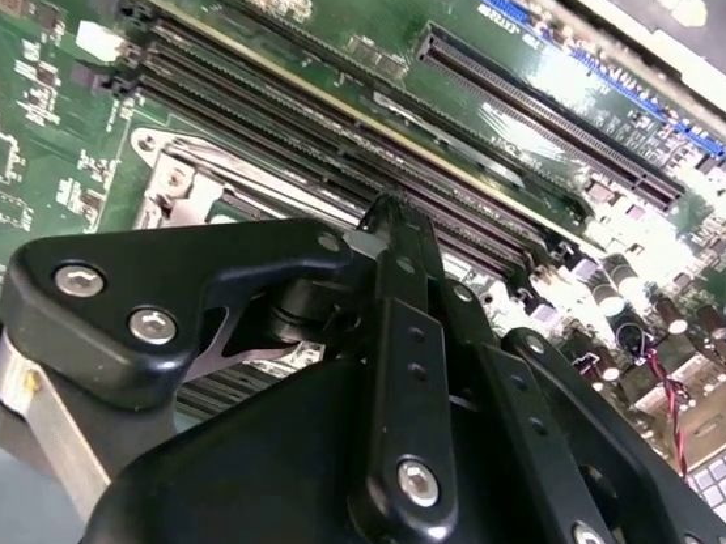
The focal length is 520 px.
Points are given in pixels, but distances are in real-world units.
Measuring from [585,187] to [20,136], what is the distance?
180 mm

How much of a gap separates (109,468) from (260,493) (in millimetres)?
20

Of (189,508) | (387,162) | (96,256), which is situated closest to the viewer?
(189,508)

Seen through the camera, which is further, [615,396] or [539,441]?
[615,396]

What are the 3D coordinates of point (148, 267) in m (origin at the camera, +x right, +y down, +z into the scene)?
(-0.035, -0.001, 0.084)

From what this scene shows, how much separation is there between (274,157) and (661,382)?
14.8 cm

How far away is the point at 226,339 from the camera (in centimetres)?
10.1

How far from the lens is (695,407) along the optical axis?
0.189m

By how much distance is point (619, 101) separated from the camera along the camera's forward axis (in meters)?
0.147

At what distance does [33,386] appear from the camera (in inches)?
2.94

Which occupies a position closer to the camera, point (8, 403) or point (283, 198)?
point (8, 403)

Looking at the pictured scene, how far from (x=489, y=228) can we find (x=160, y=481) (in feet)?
0.440

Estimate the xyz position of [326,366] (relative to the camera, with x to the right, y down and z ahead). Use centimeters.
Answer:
(-0.6, 1.6, 8.7)

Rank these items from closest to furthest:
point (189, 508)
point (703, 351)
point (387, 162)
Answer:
1. point (189, 508)
2. point (387, 162)
3. point (703, 351)

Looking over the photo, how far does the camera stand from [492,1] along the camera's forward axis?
0.438 feet

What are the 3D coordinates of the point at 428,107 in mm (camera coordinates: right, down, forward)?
(19, -48, 150)

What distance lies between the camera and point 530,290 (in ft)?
0.553

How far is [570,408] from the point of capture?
0.105m

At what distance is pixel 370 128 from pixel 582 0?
85 millimetres

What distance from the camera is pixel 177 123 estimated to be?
15.7 cm

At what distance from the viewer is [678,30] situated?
2.91 inches
